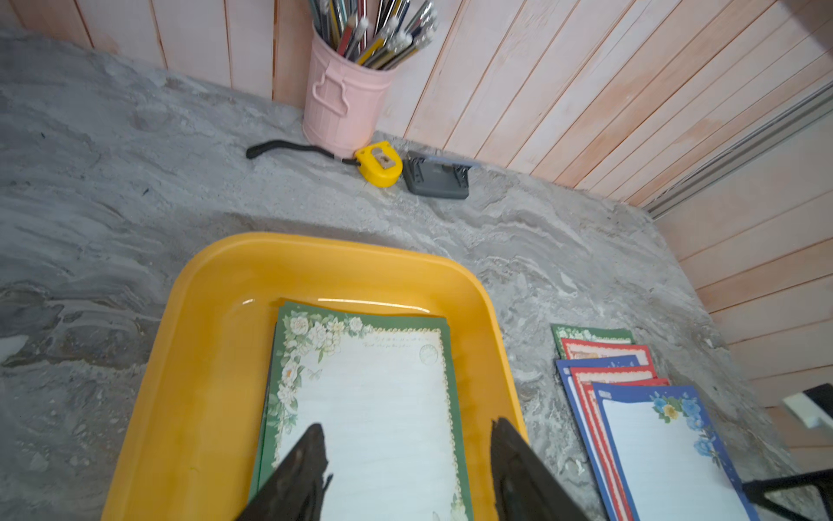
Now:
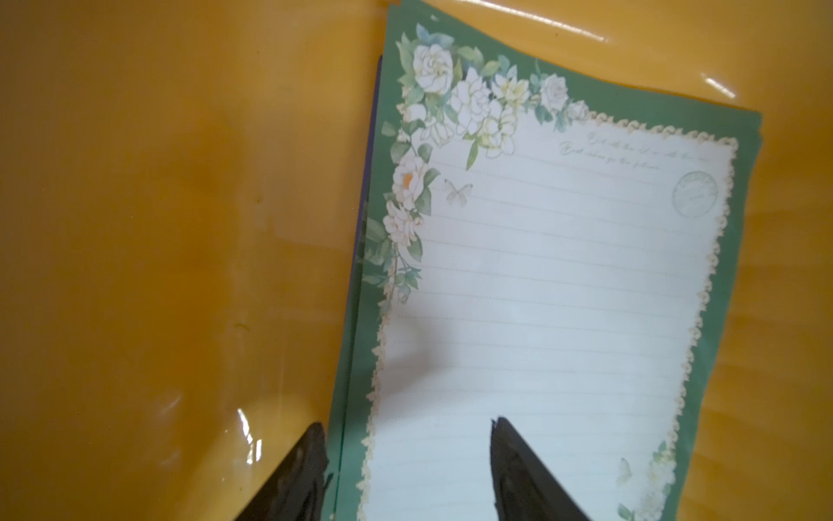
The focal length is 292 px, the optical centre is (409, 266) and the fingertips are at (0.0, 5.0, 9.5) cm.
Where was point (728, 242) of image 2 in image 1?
[449, 372]
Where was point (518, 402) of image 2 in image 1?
[360, 484]
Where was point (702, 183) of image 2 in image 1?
[430, 349]
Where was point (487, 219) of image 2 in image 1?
[330, 384]
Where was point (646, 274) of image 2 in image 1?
[416, 395]
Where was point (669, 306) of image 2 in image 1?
[433, 410]
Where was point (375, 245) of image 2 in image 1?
[273, 406]
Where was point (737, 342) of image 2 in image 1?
[468, 422]
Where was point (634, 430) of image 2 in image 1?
[436, 490]
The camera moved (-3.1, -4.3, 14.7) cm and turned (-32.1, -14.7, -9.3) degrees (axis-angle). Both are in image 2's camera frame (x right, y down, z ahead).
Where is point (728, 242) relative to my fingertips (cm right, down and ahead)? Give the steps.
In image 1: (449, 372)
Lens distortion: small
Corrected for the turn = (449, 372) rotated by (32.1, 14.7, 9.3) degrees = (523, 216)
Shift in x = 523 - 728 = -205 px
Pixels from centre = 523 - 409 = 114 px
Depth = (focal length * move right - pixels from centre * move ahead) / shift = (292 * (-3.1) - 114 * 14.7) / (-205) = (-905.2 - 1675.8) / (-205) = -2581 / (-205) = 12.6 cm
Right of the camera = (x - centre x) * depth / focal length = (728 - 409) * 12.6 / 292 = 13.8 cm
Down from the camera = (y - centre y) * depth / focal length = (242 - 266) * 12.6 / 292 = -1.0 cm
From the fingertips = (right, down, depth) - fingertips = (13.8, -1.0, 12.6) - (0.0, 5.0, 9.5) = (13.8, -6.0, 3.1) cm
Between the fingers? no
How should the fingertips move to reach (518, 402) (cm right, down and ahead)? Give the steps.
In image 1: (360, 484)
Lens distortion: small, but non-square pixels can throw off triangulation
Depth by eye: about 12.2 cm
Right of the camera: about 4.6 cm
Down from the camera: about 5.3 cm
From the fingertips = (right, down, depth) - fingertips = (4.6, 5.3, 12.2) - (0.0, 5.0, 9.5) = (4.6, 0.3, 2.7) cm
Between the fingers? no
